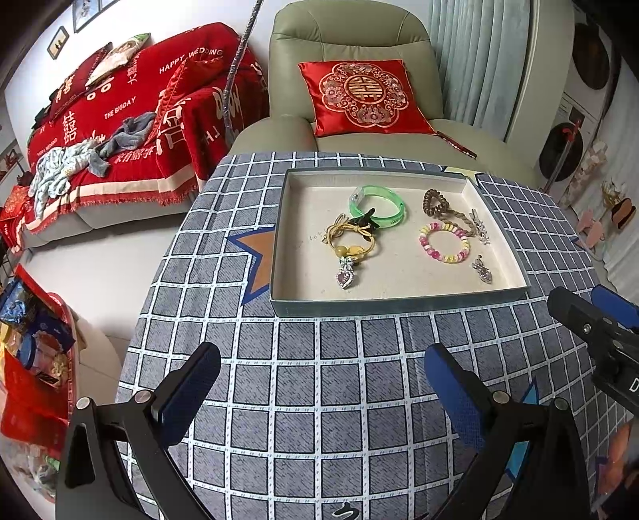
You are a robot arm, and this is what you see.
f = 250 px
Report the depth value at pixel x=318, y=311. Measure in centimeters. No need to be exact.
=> 22 centimeters.
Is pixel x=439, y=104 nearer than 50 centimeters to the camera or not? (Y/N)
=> N.
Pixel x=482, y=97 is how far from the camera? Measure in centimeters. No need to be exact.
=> 67 centimeters.
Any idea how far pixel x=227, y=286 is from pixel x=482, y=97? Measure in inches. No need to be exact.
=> 46 inches.
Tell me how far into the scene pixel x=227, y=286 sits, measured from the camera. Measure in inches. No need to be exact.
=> 10 inches.
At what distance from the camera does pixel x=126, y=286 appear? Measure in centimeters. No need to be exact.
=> 89 centimeters.
